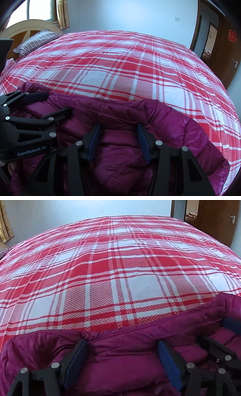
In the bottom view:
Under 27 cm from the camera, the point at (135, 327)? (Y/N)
Y

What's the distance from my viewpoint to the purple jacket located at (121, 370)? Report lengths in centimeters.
I'd estimate 8.6 cm.

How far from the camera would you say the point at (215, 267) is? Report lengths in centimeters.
I'd say 20.7 cm.

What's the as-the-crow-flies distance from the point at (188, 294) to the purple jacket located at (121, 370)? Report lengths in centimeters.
Looks like 13.7 cm.

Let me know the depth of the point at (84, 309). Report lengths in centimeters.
About 14.4 cm from the camera.

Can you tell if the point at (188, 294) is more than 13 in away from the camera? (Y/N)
N

